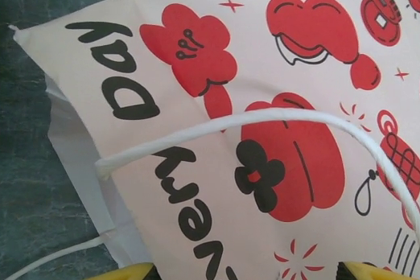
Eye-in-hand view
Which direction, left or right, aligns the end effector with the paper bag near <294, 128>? right
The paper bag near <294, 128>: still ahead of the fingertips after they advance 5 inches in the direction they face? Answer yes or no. no
